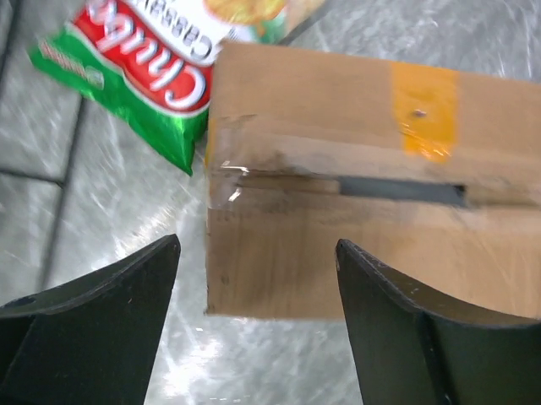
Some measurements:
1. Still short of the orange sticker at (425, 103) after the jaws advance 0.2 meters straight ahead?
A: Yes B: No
B
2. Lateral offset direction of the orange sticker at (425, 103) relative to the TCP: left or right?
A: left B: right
B
